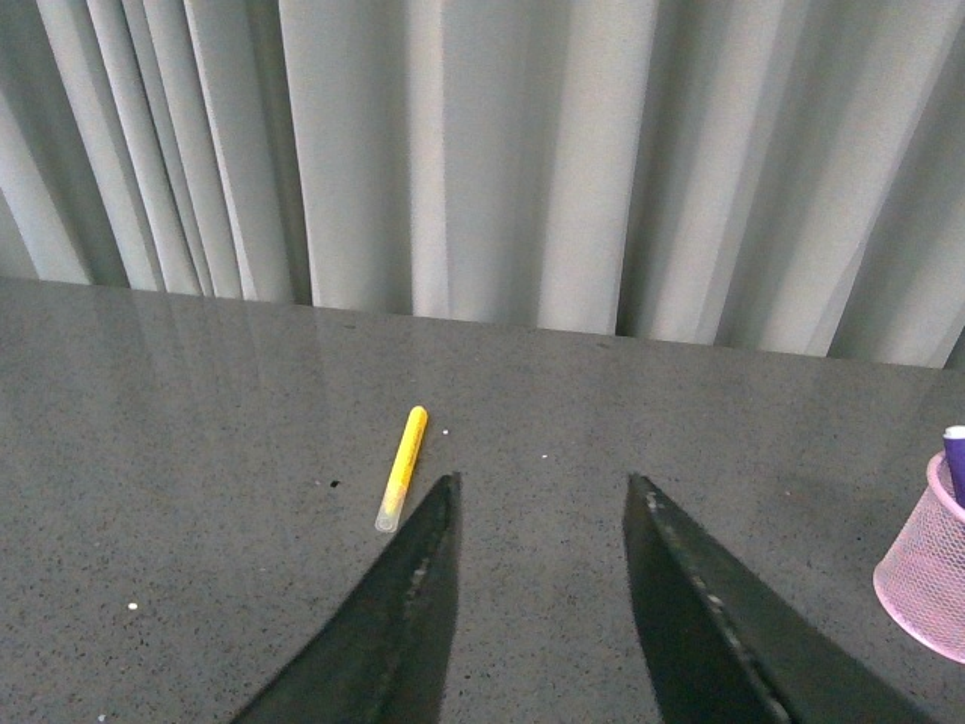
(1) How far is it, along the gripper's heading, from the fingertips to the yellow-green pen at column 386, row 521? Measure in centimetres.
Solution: 23.1 centimetres.
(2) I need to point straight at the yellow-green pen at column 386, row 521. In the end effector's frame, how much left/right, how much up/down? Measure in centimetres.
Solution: 7.5 centimetres left, then 22.8 centimetres down.
